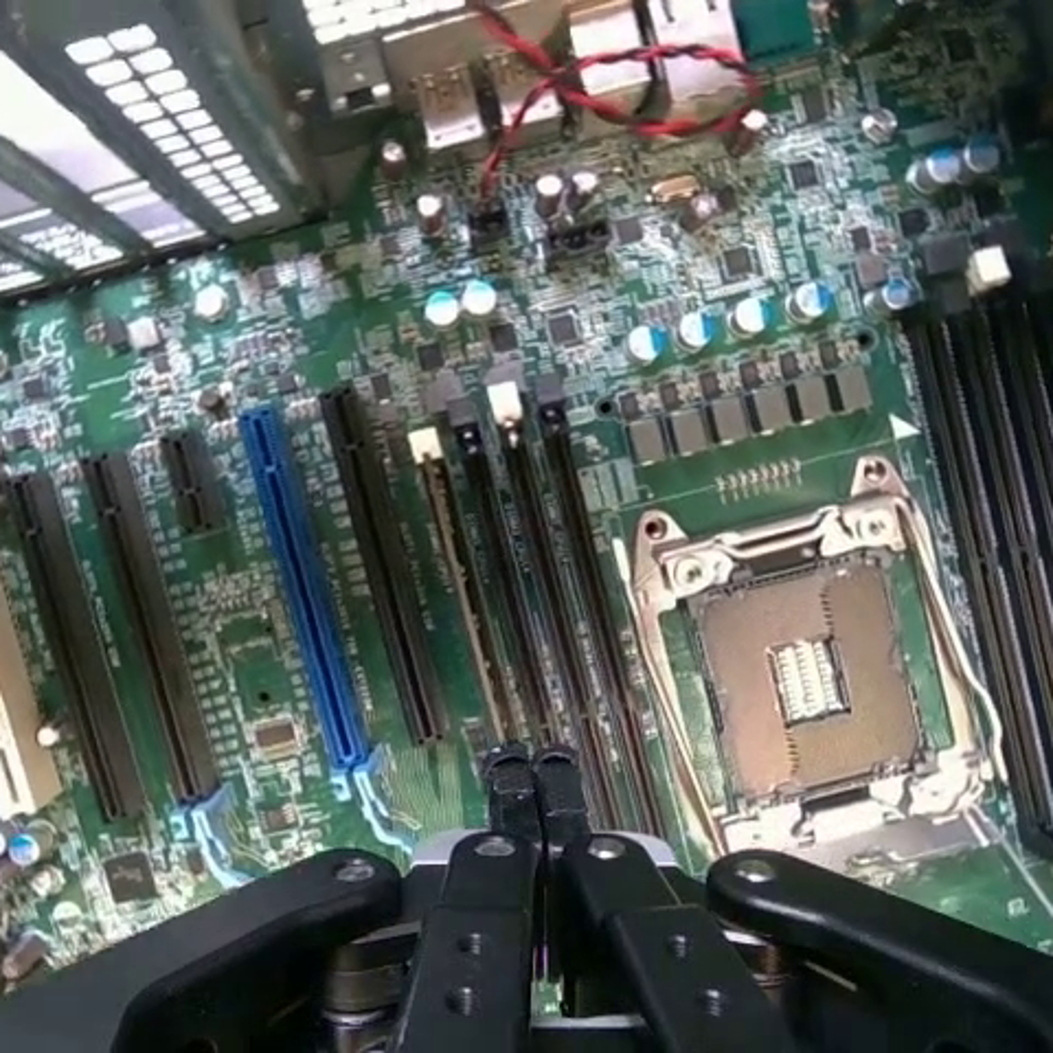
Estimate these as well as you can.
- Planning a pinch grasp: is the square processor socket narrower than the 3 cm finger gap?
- no
